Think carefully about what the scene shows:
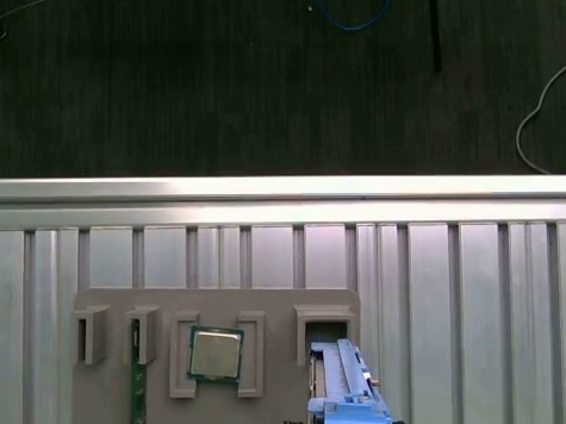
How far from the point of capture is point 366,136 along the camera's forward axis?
119.0cm

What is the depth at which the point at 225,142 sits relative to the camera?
3.925ft

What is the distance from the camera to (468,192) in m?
0.356

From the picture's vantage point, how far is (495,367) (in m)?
0.343

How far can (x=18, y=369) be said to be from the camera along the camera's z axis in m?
0.349

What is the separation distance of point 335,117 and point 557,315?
91.1 centimetres

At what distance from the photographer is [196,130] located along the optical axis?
1.201 meters

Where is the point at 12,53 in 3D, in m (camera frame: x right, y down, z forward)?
(-0.661, -0.388, 1.227)

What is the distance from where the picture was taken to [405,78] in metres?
1.202

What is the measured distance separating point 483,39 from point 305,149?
54.9cm

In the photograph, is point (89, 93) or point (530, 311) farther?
point (89, 93)

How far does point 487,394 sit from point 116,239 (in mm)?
304

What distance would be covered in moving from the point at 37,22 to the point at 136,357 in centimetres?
118.5

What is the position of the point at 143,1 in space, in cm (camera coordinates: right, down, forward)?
(-34.6, -52.5, 123.6)

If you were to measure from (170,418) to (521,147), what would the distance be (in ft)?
3.750

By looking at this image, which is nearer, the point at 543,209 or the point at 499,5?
the point at 543,209

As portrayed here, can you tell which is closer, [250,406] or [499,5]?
[250,406]

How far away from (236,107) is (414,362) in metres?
0.961

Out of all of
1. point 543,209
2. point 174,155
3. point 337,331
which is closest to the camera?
point 337,331

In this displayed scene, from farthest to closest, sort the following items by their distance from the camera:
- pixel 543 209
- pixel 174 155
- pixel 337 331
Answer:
1. pixel 174 155
2. pixel 543 209
3. pixel 337 331

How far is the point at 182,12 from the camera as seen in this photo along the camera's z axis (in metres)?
1.231

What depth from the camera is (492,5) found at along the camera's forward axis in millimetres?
1221

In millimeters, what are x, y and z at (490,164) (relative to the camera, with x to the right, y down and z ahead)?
(533, -122, 1178)
